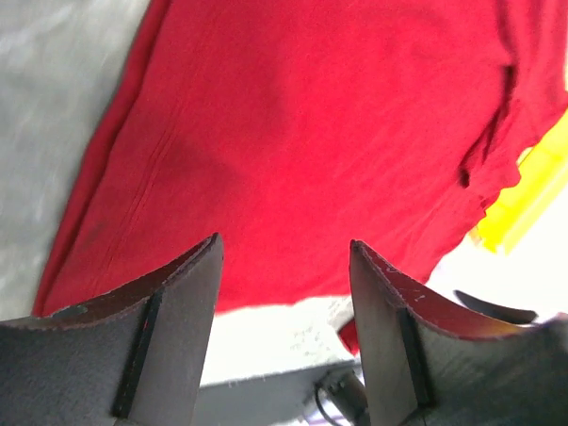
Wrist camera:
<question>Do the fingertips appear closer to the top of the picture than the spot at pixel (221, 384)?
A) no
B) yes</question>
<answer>B</answer>
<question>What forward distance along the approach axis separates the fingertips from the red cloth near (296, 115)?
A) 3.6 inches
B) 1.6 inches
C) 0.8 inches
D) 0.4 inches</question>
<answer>A</answer>
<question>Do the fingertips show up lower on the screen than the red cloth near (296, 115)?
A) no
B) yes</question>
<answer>B</answer>
